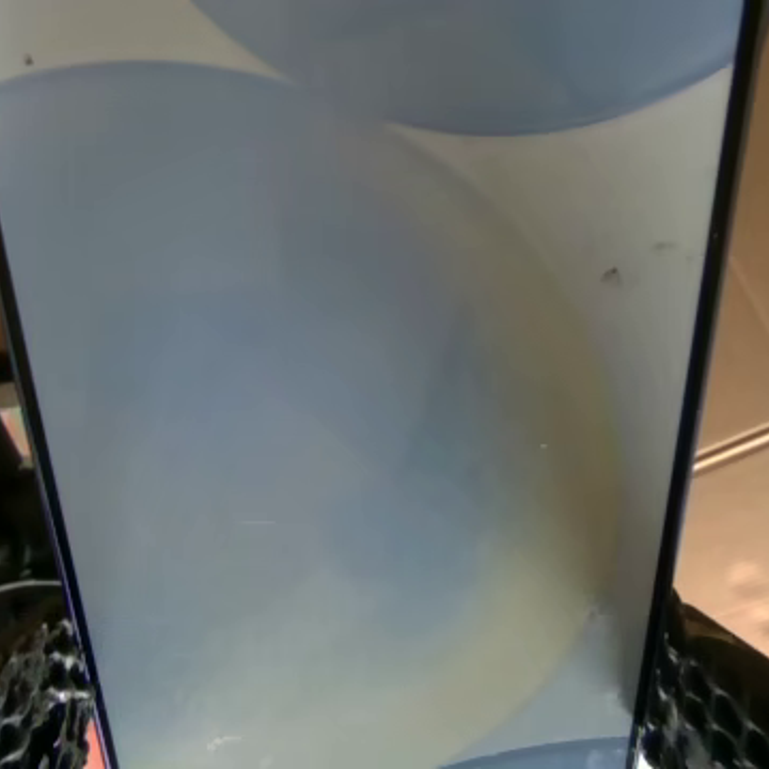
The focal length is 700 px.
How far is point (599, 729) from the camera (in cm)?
8.9
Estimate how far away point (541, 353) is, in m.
0.073
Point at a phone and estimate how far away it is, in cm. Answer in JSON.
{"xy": [357, 210], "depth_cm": 6.8}
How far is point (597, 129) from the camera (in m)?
0.065
